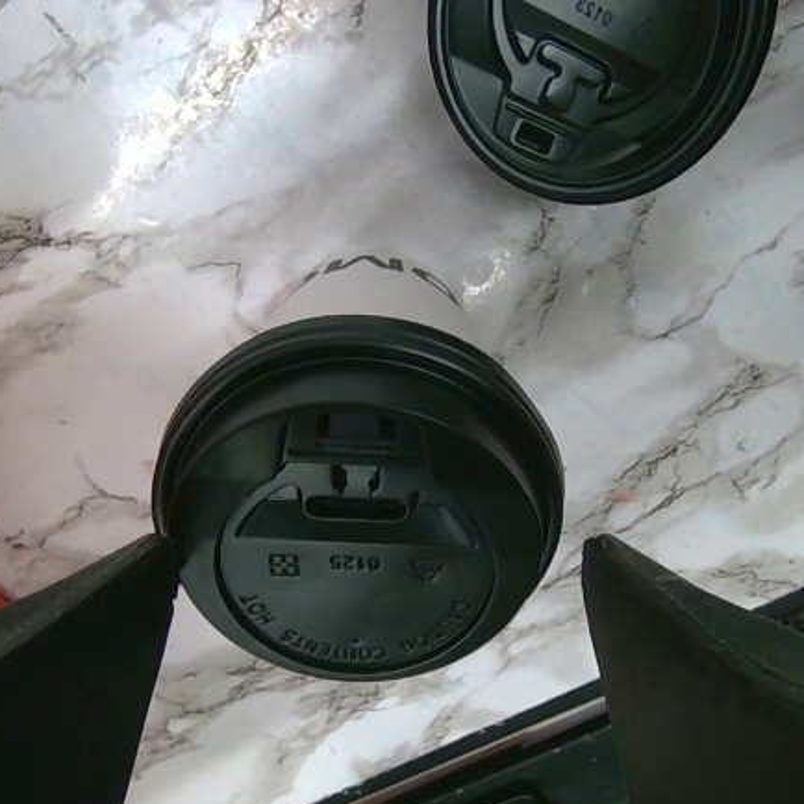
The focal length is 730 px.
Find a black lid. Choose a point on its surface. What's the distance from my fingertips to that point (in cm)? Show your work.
Where the fingertips would meet: pixel (377, 545), depth ~ 14.9 cm
Black lid: pixel (586, 100), depth ~ 20.9 cm
Ahead = object depth - fingertip depth = 20.9 - 14.9 = 6.0 cm
Right of the fingertips ~ 5.8 cm
Down from the fingertips ~ -12.1 cm
Total distance = sqrt(ahead**2 + right**2 + down**2) = sqrt(6.0**2 + 5.8**2 + (-12.1)**2) = 14.7 cm
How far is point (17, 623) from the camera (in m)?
0.094
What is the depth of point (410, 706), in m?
0.357
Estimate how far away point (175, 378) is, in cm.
26.1
